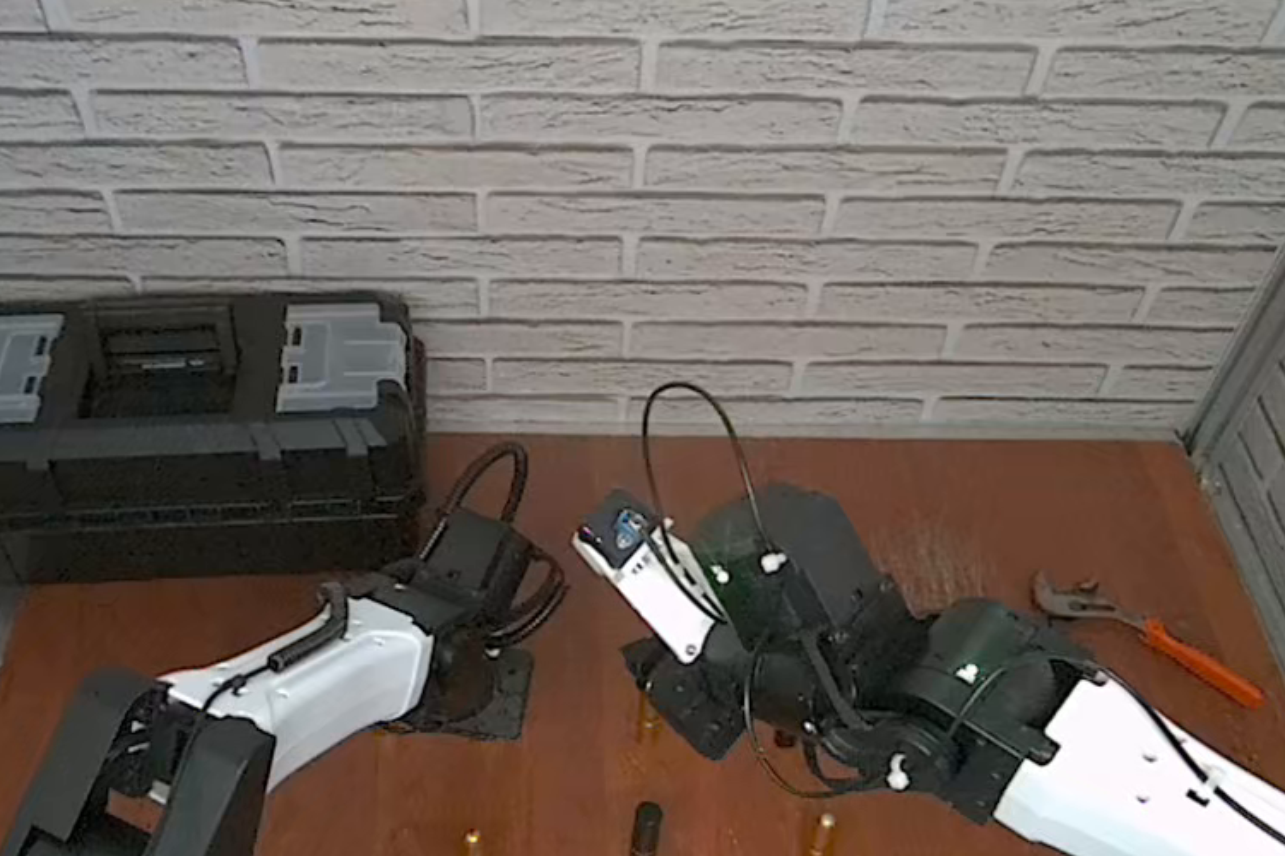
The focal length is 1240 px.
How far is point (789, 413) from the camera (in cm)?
125.6
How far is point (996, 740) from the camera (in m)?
0.48
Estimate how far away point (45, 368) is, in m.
1.03
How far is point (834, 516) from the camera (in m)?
0.54
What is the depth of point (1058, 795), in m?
0.48
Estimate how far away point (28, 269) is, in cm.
112.6
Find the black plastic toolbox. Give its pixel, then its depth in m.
(185, 432), 0.982 m
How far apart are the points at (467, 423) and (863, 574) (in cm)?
76.2
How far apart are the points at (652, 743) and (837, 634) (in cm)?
49.2
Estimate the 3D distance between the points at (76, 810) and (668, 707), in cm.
29.2
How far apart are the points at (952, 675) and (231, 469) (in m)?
0.65
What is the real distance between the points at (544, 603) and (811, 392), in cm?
50.2
